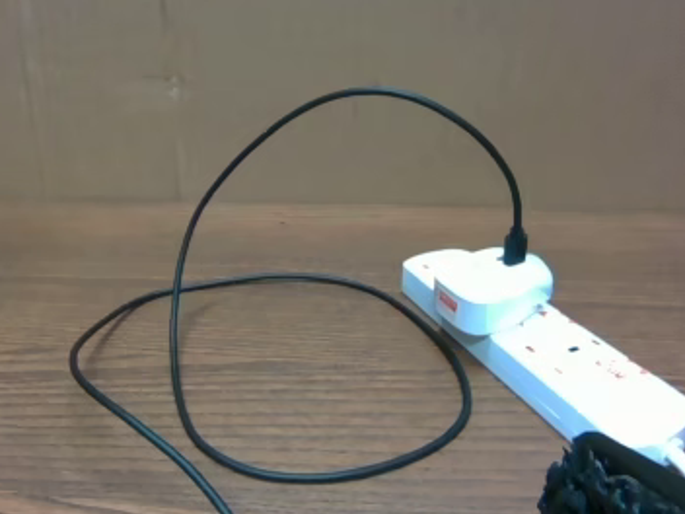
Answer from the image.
**Give a pixel on the brown cardboard wall, and its distance along the optical axis in inches.**
(325, 20), 21.9 inches

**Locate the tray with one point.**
No tray in view, so I can't say.

**Find a socket. Give the pixel, then the depth in inches.**
(559, 351), 15.1 inches

